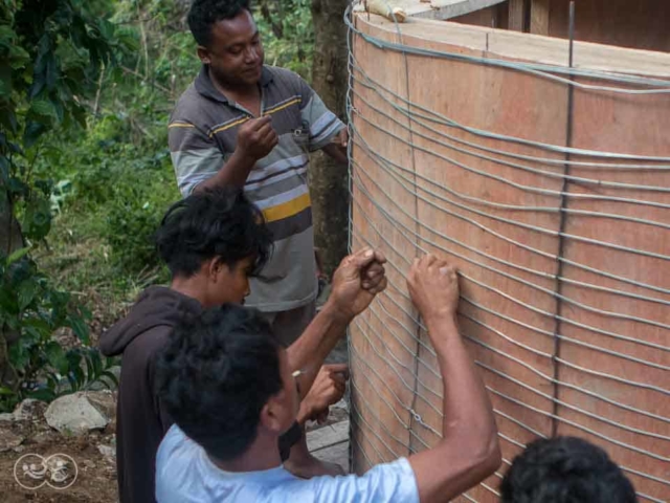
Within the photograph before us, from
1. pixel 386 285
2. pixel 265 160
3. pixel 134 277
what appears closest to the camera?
pixel 386 285

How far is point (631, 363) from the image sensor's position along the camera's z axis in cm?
200

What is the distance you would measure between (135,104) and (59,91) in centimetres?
532

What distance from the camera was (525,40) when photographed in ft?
6.93

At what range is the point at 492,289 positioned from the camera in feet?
7.07

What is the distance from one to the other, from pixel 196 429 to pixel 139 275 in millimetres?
4993

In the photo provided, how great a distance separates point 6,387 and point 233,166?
184 centimetres

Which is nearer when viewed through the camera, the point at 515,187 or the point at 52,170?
the point at 515,187

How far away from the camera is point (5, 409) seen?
4.30m

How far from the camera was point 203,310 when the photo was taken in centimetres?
206

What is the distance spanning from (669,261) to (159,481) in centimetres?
104

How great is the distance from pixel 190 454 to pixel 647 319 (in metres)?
0.90

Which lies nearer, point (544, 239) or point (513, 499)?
point (513, 499)

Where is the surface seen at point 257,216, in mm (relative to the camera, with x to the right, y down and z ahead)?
(-182, -82, 2402)

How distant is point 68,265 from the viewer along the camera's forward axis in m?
6.73

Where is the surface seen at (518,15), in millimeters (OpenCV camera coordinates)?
(584, -751, 3270)

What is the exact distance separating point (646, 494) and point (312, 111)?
1.92 m

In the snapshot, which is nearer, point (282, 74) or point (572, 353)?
point (572, 353)

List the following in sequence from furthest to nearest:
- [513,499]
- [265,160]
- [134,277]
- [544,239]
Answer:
[134,277], [265,160], [544,239], [513,499]

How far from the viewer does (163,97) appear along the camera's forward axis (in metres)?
9.30

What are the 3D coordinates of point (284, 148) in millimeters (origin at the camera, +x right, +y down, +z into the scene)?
(-170, -345, 3436)

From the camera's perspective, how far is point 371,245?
2.70m

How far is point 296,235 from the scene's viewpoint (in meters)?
3.47
